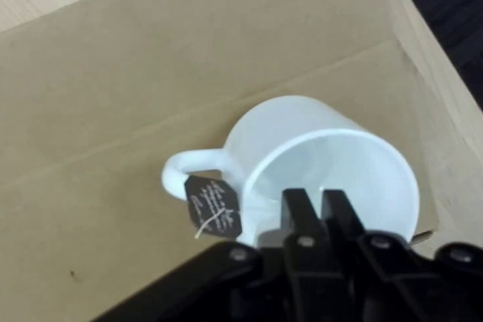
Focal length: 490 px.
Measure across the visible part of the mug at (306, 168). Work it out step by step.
Real size ≈ 10.6 cm
Endpoints: (161, 174), (409, 165)
Size in pixels = sqrt((409 - 161)^2 + (174 - 165)^2) = 248 px
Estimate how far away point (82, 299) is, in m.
0.305
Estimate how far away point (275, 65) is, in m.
0.272
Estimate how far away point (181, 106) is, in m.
0.273
